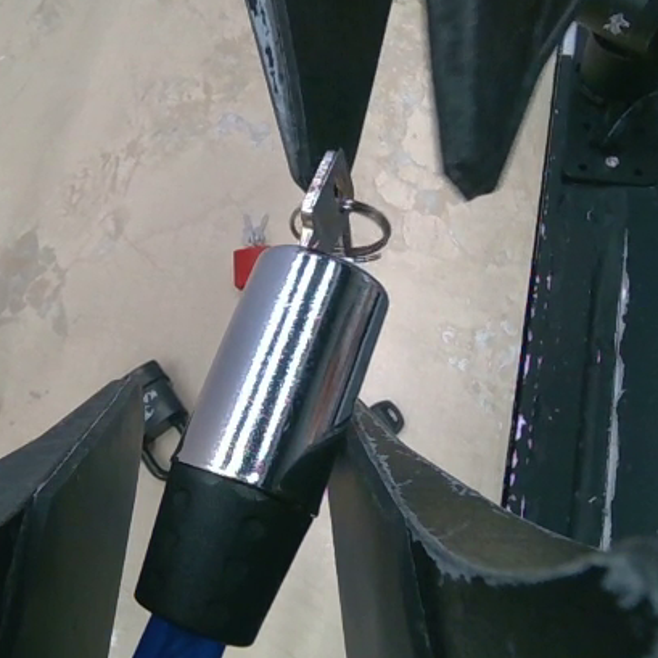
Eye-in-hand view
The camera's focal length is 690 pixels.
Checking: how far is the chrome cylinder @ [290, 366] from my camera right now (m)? about 0.107 m
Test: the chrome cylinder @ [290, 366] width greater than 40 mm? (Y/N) N
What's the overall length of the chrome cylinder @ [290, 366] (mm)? about 38 mm
